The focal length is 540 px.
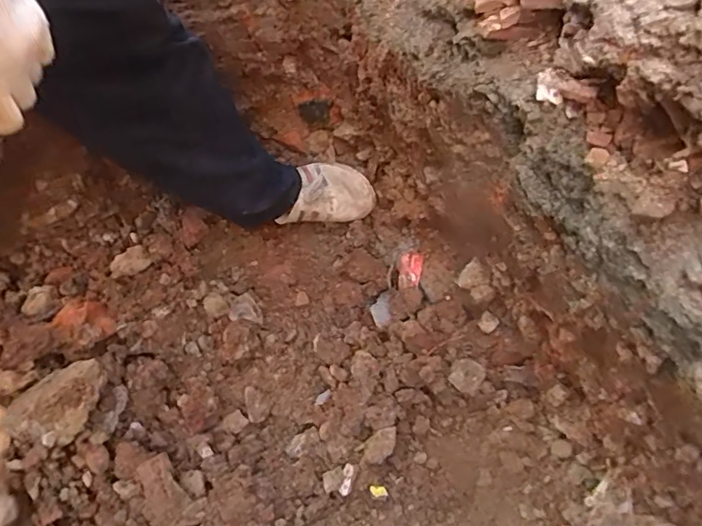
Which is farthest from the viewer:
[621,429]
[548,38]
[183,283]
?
[183,283]

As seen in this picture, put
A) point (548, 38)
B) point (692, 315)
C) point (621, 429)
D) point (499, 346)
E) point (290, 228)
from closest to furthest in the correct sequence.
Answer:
point (692, 315) < point (548, 38) < point (621, 429) < point (499, 346) < point (290, 228)

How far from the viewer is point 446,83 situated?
0.581 m

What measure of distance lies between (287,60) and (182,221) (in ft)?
0.997

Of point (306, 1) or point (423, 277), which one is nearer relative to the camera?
point (306, 1)

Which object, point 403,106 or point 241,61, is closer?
point 403,106

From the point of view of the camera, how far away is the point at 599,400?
0.588m

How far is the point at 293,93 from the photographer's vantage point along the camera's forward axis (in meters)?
0.892

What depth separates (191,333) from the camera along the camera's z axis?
0.832m

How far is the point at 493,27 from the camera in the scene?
502 mm

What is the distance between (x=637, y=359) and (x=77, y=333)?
0.674m

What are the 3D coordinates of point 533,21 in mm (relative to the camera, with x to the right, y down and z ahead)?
(171, -227, 506)

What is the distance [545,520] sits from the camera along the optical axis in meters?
0.684

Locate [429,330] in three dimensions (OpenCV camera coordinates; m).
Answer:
(0.109, 0.095, 0.755)

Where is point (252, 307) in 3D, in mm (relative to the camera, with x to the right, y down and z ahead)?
(-156, 71, 861)

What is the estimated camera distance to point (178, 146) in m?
0.745

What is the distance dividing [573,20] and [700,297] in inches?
9.61

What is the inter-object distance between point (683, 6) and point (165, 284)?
72.1cm

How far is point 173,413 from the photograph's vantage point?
0.779m

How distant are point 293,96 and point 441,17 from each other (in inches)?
14.48

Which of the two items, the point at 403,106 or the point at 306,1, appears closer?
the point at 403,106

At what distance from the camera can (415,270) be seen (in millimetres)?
828

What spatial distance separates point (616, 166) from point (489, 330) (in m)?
0.340
